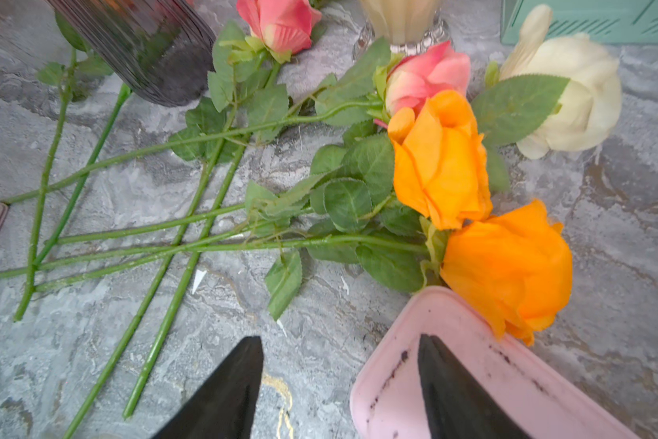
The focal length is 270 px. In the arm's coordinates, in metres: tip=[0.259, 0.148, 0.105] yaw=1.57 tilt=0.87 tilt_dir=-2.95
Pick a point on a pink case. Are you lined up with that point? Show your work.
Pink case: pixel (553, 411)
Where the gripper would land if lowered vertically: (376, 333)
Gap right in the image ≈ 0.089 m
Gap up in the image ≈ -0.030 m
Image right, in the arm's axes = (cos(yaw), sin(yaw)) = (cos(1.57), sin(1.57)) = (0.001, 1.000)
Image up, in the arm's axes = (-sin(yaw), cos(yaw)) = (-1.000, 0.001)
Move = gap right × image right + gap up × image up = 0.089 × (0.001, 1.000) + (-0.030) × (-1.000, 0.001) = (0.030, 0.089) m
Target = tip + move = (0.259, 0.148) + (0.030, 0.089) = (0.289, 0.237) m
Distance to move = √(0.030² + 0.089²) = 0.094 m
Lined up (within 0.02 m)? 0.094 ≥ 0.02, so no
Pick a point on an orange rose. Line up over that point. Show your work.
Orange rose: pixel (506, 266)
Where the gripper would land if lowered vertically: (376, 333)
Gap right in the image ≈ 0.072 m
Gap up in the image ≈ 0.031 m
Image right, in the arm's axes = (cos(yaw), sin(yaw)) = (cos(1.57), sin(1.57)) = (0.001, 1.000)
Image up, in the arm's axes = (-sin(yaw), cos(yaw)) = (-1.000, 0.001)
Move = gap right × image right + gap up × image up = 0.072 × (0.001, 1.000) + 0.031 × (-1.000, 0.001) = (-0.031, 0.072) m
Target = tip + move = (0.259, 0.148) + (-0.031, 0.072) = (0.228, 0.220) m
Distance to move = √((-0.031)² + 0.072²) = 0.078 m
Lined up before the move (within 0.02 m)? 0.078 ≥ 0.02, so no
